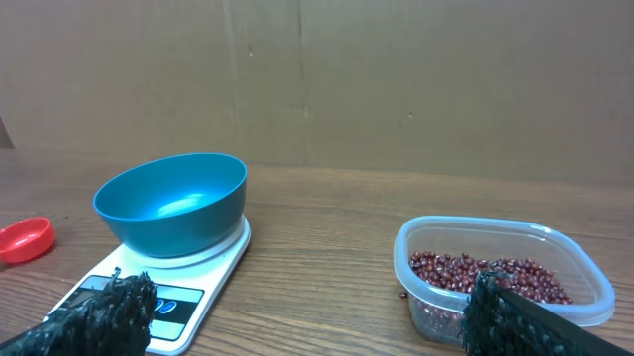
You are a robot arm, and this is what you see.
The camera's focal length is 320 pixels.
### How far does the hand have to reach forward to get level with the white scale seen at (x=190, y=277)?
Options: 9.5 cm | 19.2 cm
19.2 cm

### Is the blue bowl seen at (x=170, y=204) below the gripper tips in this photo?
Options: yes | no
no

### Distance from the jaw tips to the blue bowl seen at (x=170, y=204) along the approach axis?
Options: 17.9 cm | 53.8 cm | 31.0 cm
31.0 cm

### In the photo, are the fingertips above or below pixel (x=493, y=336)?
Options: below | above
above

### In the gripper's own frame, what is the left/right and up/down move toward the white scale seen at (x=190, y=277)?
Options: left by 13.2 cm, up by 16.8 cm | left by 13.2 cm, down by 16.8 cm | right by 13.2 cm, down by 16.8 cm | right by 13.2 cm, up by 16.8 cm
left by 13.2 cm, down by 16.8 cm

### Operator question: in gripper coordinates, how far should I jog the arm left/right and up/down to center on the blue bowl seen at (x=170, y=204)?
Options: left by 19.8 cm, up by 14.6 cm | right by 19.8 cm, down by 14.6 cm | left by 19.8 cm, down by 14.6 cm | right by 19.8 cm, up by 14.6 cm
left by 19.8 cm, down by 14.6 cm

